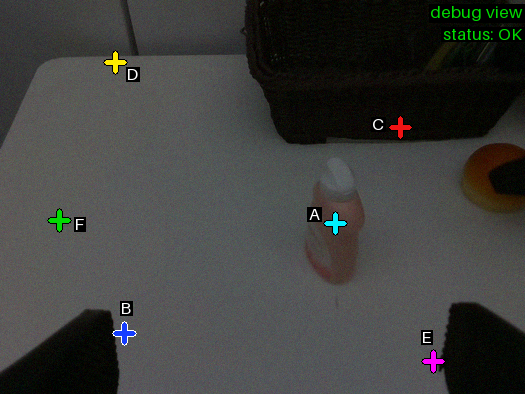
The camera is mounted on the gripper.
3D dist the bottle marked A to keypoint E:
13.3 centimetres.
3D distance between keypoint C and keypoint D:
37.8 centimetres.
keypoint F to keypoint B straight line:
14.5 centimetres.
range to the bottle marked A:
36.7 centimetres.
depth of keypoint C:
52.8 centimetres.
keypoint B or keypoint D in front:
Keypoint B.
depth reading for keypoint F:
47.8 centimetres.
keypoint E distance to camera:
38.5 centimetres.
